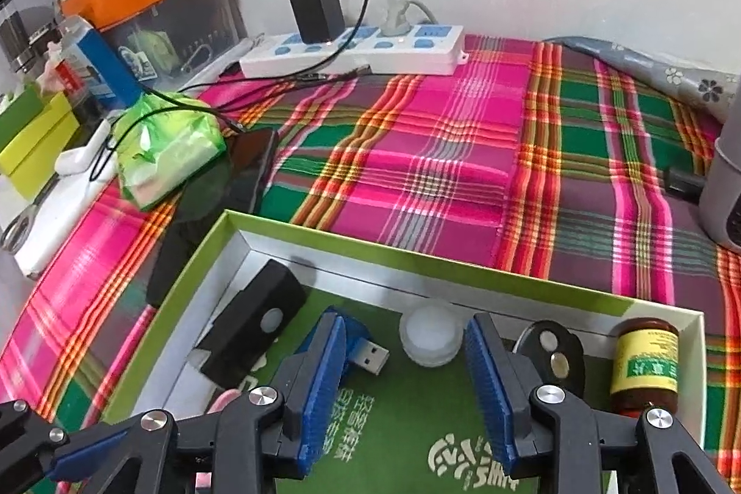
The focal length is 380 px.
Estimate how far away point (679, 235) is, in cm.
18.2
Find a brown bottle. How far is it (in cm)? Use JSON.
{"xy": [647, 352], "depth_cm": 12.1}
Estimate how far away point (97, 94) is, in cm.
43.3
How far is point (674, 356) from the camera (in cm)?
11.7
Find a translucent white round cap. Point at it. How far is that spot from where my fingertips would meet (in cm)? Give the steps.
Where the fingertips would meet: at (405, 333), depth ≈ 12.9 cm
Translucent white round cap: at (430, 330), depth ≈ 15.2 cm
Forward = object depth - fingertip depth = 15.2 - 12.9 = 2.3 cm
Right of the fingertips ≈ 1.1 cm
Down from the fingertips ≈ 0.6 cm
Total distance = √(forward² + right² + down²) = √(2.3² + 1.1² + 0.6²) = 2.6 cm
